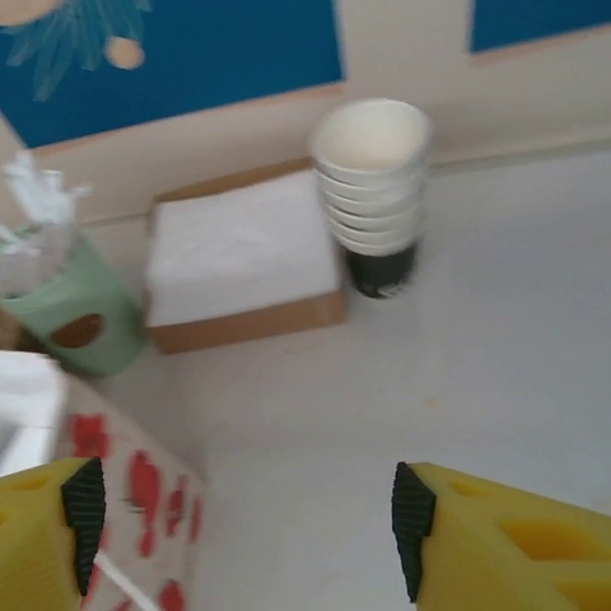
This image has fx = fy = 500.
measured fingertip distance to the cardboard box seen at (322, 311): 417mm
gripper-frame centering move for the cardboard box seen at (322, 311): right: 76mm, down: 159mm
